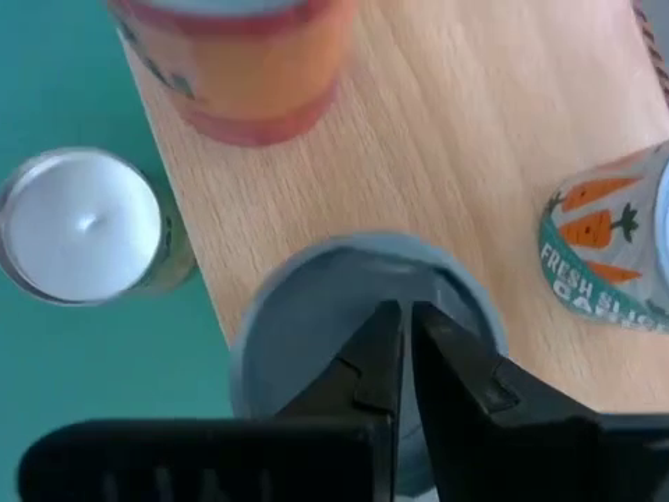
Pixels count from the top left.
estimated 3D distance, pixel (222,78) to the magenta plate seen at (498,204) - No magenta plate in this image.
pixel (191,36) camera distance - 0.089 meters.
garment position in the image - Garment not visible.
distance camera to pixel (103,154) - 0.206 meters.
